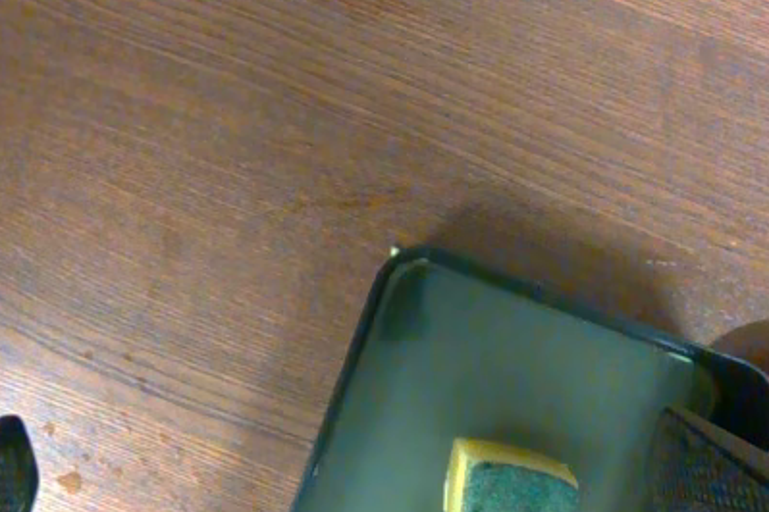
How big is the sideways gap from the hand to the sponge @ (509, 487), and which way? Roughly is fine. right by 7 centimeters
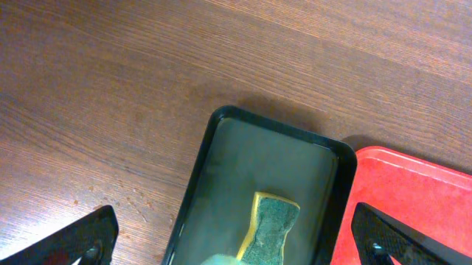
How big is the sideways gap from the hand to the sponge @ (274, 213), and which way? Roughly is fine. right by 5 centimeters
